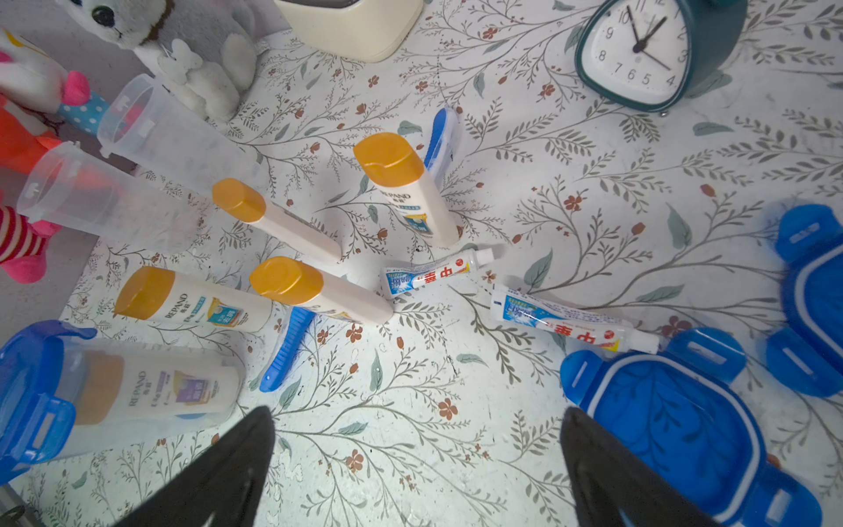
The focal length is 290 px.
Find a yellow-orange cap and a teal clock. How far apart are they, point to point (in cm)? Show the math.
Yellow-orange cap: pixel (387, 158), depth ≈ 16.7 cm
Teal clock: pixel (651, 46), depth ≈ 20.7 cm
Gap in the image plane ≈ 20.1 cm
Depth gap = 20.7 - 16.7 = 4.0 cm
Straight-line distance = √(gap in the image plane² + depth gap²) = √(20.1² + 4.0²) = 20.5 cm
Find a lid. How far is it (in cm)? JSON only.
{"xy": [145, 291], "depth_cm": 22.2}
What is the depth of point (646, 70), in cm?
21.8
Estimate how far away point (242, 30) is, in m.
0.472
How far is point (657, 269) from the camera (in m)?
0.206
